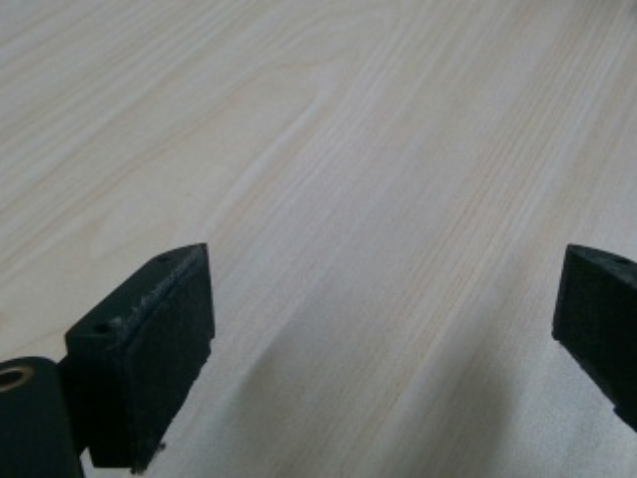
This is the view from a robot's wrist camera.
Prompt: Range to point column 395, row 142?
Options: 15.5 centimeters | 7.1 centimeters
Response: 15.5 centimeters

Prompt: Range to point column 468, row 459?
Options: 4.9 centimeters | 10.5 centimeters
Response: 10.5 centimeters

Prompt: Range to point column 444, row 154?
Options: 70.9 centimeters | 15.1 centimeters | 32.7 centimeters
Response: 15.1 centimeters

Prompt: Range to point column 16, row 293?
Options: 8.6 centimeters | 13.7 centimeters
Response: 13.7 centimeters

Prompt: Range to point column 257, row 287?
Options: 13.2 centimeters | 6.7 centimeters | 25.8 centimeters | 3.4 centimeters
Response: 13.2 centimeters

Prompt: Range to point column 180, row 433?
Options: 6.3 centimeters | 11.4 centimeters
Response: 11.4 centimeters

